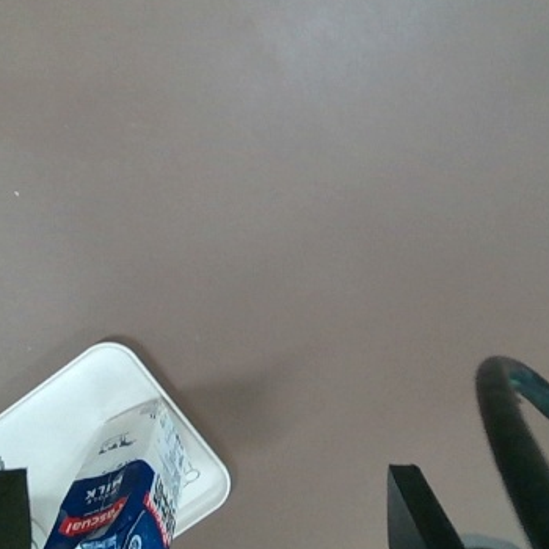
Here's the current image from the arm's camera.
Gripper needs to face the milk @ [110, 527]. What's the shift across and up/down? Lining up the fingers on the milk @ [110, 527] means moving them 0.082 metres to the left and 0.156 metres down.
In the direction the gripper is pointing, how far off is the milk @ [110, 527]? The fingertips would come level with the milk @ [110, 527] after a forward move of 0.236 metres.
